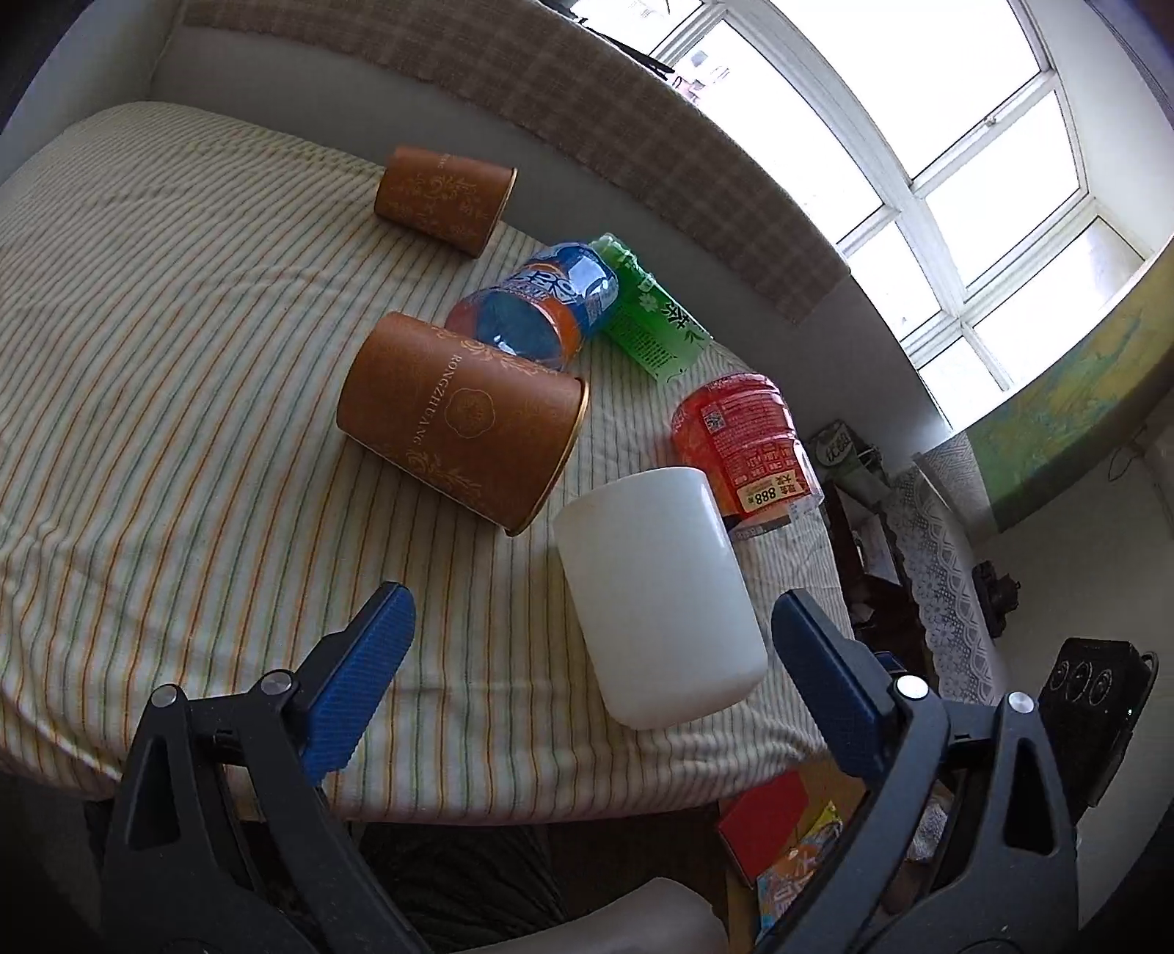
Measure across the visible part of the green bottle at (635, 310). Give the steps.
Real span ≈ 5.4 cm
Edge pixels: (607, 336), (661, 286)
Apparent span = sqrt((661 - 607)^2 + (336 - 286)^2) = 74 px
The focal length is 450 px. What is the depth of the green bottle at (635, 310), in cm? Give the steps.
Depth = focal length * real span / apparent span = 450 * 5.4 / 74 = 32.8 cm
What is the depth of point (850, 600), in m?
0.815
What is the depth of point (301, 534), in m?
0.140
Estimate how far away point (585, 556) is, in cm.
16.6
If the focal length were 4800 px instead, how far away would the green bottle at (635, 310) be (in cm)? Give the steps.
Depth = focal length * real span / apparent span = 4800 * 5.4 / 74 = 350.3 cm
